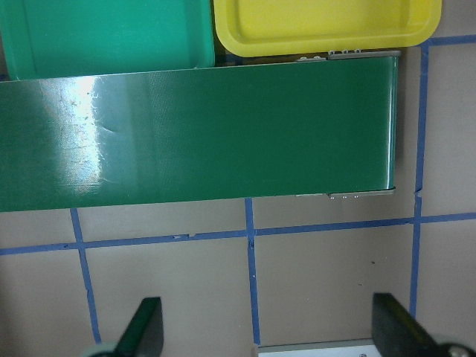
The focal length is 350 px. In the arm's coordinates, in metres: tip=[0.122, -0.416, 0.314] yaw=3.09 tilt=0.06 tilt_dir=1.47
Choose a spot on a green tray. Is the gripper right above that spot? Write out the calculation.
Green tray: pixel (53, 37)
Where the gripper would land: (250, 191)
Offset right in the image ~ -0.241 m
Offset up in the image ~ 0.193 m
Image right, in the arm's axes = (cos(yaw), sin(yaw)) = (cos(3.09), sin(3.09)) = (-0.999, 0.052)
Image up, in the arm's axes = (-sin(yaw), cos(yaw)) = (-0.052, -0.999)
Move = offset right * image right + offset up * image up = -0.241 * (-0.999, 0.052) + 0.193 * (-0.052, -0.999) = (0.231, -0.205) m
Target = tip + move = (0.122, -0.416) + (0.231, -0.205) = (0.353, -0.621) m
Length of the move = sqrt(0.231**2 + (-0.205)**2) = 0.309 m
Lined up (within 0.02 m)? 0.309 >= 0.02, so no
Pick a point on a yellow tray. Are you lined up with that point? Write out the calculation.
Yellow tray: pixel (253, 27)
Where the gripper would land: (250, 191)
Offset right in the image ~ 0.010 m
Offset up in the image ~ 0.197 m
Image right, in the arm's axes = (cos(yaw), sin(yaw)) = (cos(3.09), sin(3.09)) = (-0.999, 0.052)
Image up, in the arm's axes = (-sin(yaw), cos(yaw)) = (-0.052, -0.999)
Move = offset right * image right + offset up * image up = 0.010 * (-0.999, 0.052) + 0.197 * (-0.052, -0.999) = (-0.020, -0.196) m
Target = tip + move = (0.122, -0.416) + (-0.020, -0.196) = (0.102, -0.612) m
Length of the move = sqrt((-0.020)**2 + (-0.196)**2) = 0.197 m
Lined up (within 0.02 m)? 0.197 >= 0.02, so no
